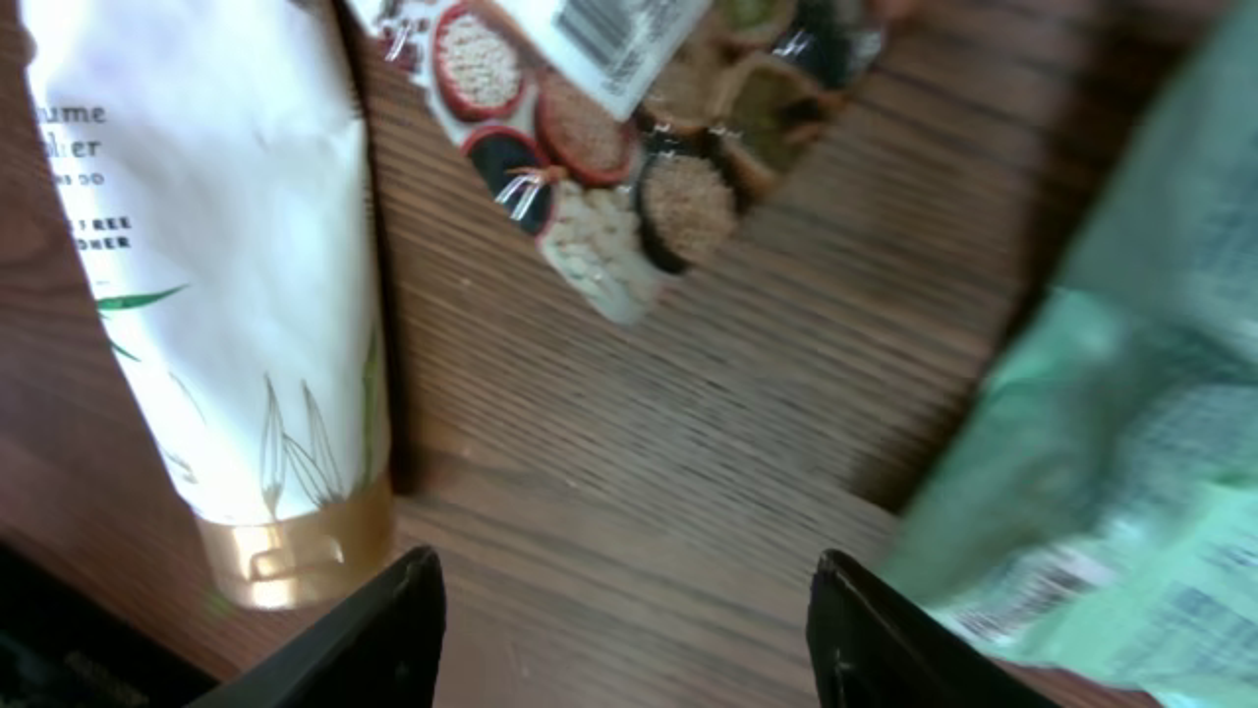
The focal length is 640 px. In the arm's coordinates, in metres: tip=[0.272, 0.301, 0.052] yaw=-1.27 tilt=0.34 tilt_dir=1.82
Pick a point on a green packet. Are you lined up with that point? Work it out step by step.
Green packet: at (1076, 551)
Spot straight below the gripper: (712, 402)
Gap right in the image ≈ 0.067 m
Gap up in the image ≈ -0.001 m
Image right, in the arm's axes = (cos(yaw), sin(yaw)) = (cos(-1.27), sin(-1.27)) = (0.296, -0.955)
Image up, in the arm's axes = (-sin(yaw), cos(yaw)) = (0.955, 0.296)
Move = gap right · image right + gap up · image up = 0.067 · (0.296, -0.955) + (-0.001) · (0.955, 0.296) = (0.019, -0.064) m
New position = tip + move = (0.272, 0.301) + (0.019, -0.064) = (0.291, 0.237) m
Length of the move = √(0.019² + (-0.064)²) = 0.067 m
Lined up (within 0.02 m)? 0.067 ≥ 0.02, so no
